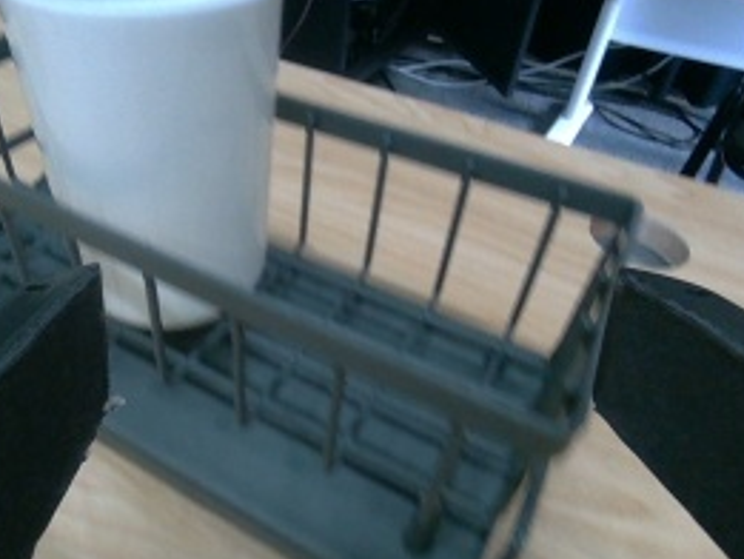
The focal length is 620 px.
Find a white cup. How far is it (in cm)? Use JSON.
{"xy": [141, 12], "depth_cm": 12.8}
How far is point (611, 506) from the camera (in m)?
0.21
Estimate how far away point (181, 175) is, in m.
0.15
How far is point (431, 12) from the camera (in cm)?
191.7
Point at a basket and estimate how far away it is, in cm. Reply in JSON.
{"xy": [360, 412], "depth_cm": 19.3}
